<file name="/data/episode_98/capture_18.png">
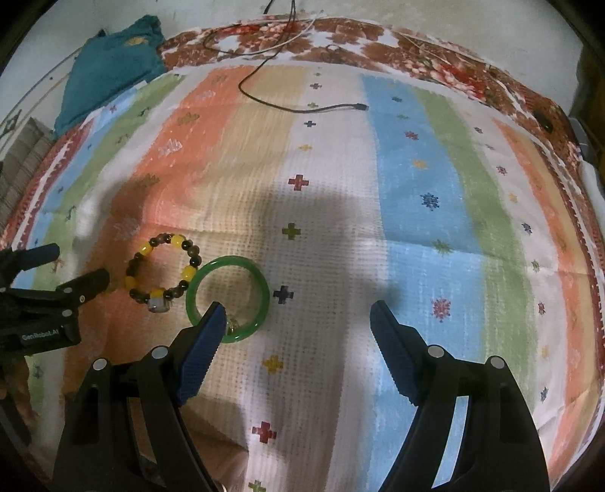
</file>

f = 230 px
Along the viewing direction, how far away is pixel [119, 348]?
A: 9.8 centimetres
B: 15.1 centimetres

B: 15.1 centimetres

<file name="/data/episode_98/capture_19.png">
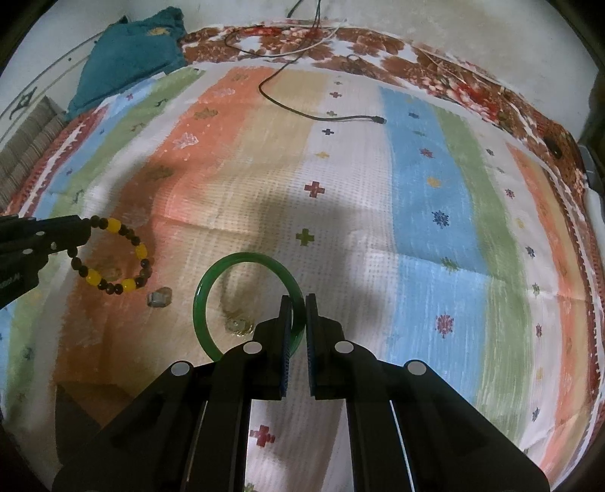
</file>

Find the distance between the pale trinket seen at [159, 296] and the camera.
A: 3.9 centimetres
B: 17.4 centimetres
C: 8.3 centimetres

B: 17.4 centimetres

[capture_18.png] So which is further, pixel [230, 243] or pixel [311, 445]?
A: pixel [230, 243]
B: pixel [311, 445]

A: pixel [230, 243]

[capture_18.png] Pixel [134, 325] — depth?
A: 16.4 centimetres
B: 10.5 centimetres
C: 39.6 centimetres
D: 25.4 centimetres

A: 16.4 centimetres

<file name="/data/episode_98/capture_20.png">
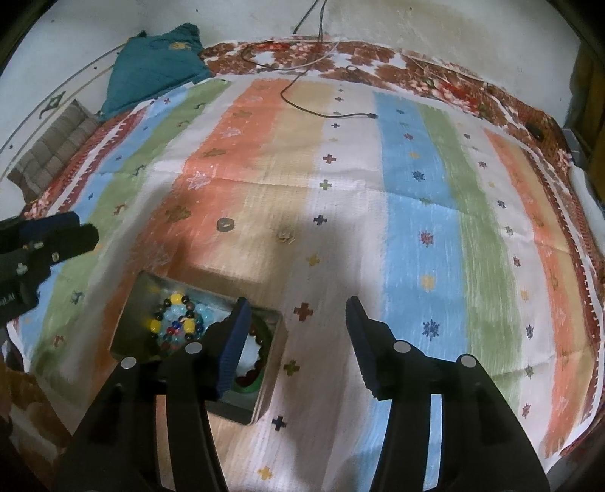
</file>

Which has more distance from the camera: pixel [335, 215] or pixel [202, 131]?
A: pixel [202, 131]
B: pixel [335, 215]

A: pixel [202, 131]

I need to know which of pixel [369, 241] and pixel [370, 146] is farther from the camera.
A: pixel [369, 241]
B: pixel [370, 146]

B: pixel [370, 146]

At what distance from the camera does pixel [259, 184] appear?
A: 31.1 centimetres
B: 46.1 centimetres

A: 31.1 centimetres

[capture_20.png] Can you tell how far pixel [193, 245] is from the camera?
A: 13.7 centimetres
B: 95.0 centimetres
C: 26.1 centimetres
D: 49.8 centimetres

C: 26.1 centimetres

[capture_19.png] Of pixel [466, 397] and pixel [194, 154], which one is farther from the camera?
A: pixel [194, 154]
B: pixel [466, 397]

A: pixel [194, 154]

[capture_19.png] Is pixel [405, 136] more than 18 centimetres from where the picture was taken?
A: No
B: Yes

B: Yes

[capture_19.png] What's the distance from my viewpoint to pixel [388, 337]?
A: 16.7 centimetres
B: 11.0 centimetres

A: 16.7 centimetres

